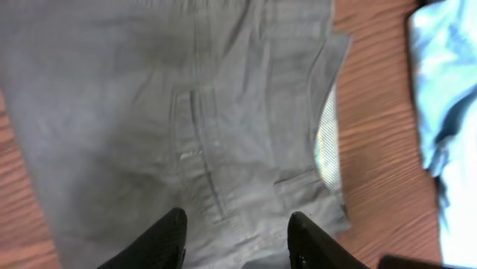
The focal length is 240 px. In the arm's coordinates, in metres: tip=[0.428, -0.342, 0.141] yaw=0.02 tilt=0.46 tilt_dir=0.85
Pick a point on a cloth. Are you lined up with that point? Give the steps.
Cloth: at (134, 112)
Going straight down, the gripper lands at: (191, 153)
Error right in the image ≈ -0.048 m
Error up in the image ≈ 0.038 m
Image right, in the arm's axes = (cos(yaw), sin(yaw)) = (cos(0.02), sin(0.02)) = (1.000, 0.020)
Image up, in the arm's axes = (-sin(yaw), cos(yaw)) = (-0.020, 1.000)
Move = error right × image right + error up × image up = -0.048 × (1.000, 0.020) + 0.038 × (-0.020, 1.000) = (-0.049, 0.037) m
New position = tip + move = (0.428, -0.342) + (-0.049, 0.037) = (0.379, -0.305) m
Distance to move = √((-0.049)² + 0.037²) = 0.061 m
Lined up (within 0.02 m)? 0.061 ≥ 0.02, so no
